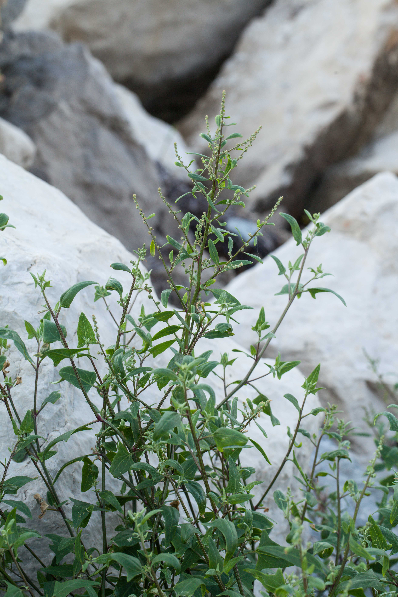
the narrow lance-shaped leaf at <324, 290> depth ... 84.4 centimetres
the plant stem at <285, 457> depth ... 91.1 centimetres
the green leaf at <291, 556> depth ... 70.7 centimetres
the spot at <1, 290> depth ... 96.7 centimetres
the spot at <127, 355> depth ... 80.3 centimetres
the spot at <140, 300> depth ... 112.5 centimetres
